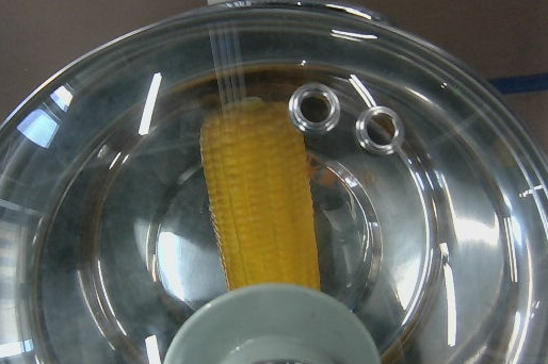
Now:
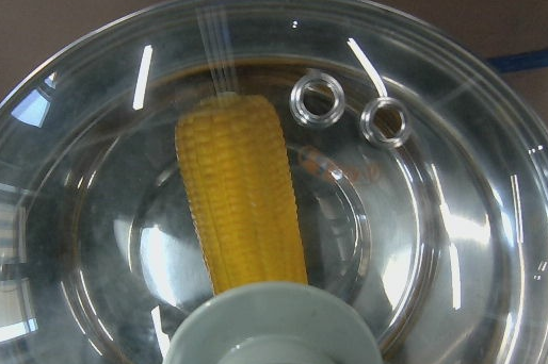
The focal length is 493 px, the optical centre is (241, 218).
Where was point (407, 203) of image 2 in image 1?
[419, 213]
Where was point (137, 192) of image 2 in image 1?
[157, 190]
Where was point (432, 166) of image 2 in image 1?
[445, 178]
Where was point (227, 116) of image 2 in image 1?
[253, 119]
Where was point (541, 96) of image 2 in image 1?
out of view
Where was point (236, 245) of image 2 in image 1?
[254, 244]
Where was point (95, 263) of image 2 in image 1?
[114, 260]
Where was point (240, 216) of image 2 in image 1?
[260, 216]
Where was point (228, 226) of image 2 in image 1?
[248, 225]
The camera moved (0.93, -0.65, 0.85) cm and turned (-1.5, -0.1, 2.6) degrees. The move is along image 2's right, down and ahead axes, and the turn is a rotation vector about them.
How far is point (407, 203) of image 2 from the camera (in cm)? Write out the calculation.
Match in image 1: (419, 213)
Lens distortion: small
With the camera's turn undone = (419, 213) rotated by (1.5, 0.1, -2.6) degrees = (419, 192)
Disparity in x = 419 - 407 = 12 px
Pixels from centre = 419 - 241 = 178 px
Depth = (focal length * move right - pixels from centre * move ahead) / disparity = (493 * 0.93 - 178 * 0.85) / 12 = (458.49 - 151.3) / 12 = 307.19 / 12 = 25.6 cm
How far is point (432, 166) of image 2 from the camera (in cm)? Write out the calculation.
Match in image 1: (445, 178)
Lens distortion: small
With the camera's turn undone = (445, 178) rotated by (1.5, 0.1, -2.6) degrees = (444, 156)
Disparity in x = 444 - 432 = 12 px
Pixels from centre = 444 - 241 = 203 px
Depth = (focal length * move right - pixels from centre * move ahead) / disparity = (493 * 0.93 - 203 * 0.85) / 12 = (458.49 - 172.55) / 12 = 285.94 / 12 = 23.8 cm
